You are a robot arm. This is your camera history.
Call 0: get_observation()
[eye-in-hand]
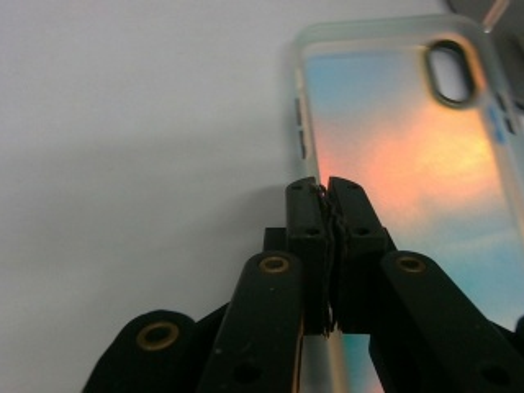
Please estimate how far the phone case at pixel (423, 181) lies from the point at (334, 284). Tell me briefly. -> Just about 2.3 in.
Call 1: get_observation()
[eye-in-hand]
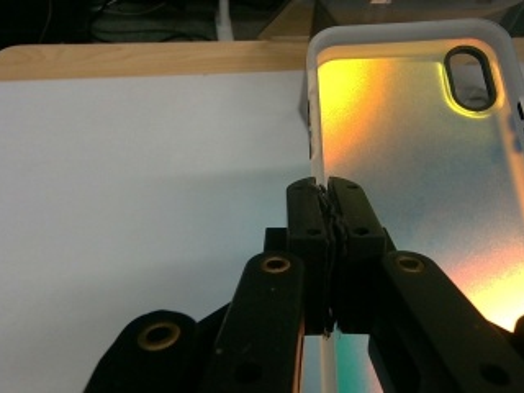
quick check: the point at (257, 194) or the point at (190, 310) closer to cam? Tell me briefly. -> The closer one is the point at (190, 310).
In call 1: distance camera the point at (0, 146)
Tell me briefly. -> About 10.7 in.
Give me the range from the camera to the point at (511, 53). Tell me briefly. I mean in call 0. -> Its depth is about 5.2 in.
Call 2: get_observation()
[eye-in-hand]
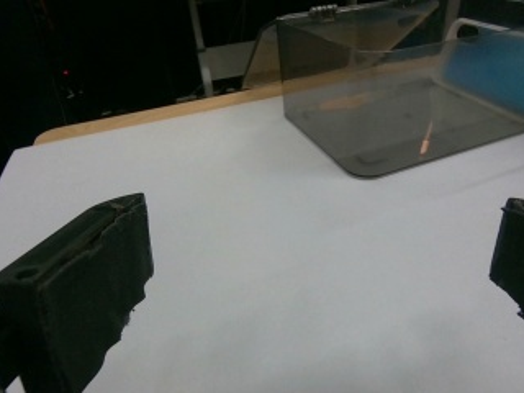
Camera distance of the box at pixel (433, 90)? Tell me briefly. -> Around 9.8 in.
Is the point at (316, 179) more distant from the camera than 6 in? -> Yes.
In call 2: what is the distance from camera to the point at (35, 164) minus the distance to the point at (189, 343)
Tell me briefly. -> About 7.0 in further away.
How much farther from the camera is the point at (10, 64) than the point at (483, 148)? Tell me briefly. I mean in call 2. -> The point at (10, 64) sits 34.1 in further back.
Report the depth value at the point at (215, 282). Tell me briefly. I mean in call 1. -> That's 8.4 in.
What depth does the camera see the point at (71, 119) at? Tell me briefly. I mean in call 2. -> 56.2 in, roughly.
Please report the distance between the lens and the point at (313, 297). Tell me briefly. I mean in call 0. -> I'd estimate 3.2 in.
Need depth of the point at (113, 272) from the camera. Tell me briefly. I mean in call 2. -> That's 3.0 in.
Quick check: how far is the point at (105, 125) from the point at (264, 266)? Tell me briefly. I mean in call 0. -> About 3.5 in.
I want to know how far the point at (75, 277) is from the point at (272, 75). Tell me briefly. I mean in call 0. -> The distance is about 3.8 in.
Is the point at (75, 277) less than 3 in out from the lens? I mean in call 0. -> No.
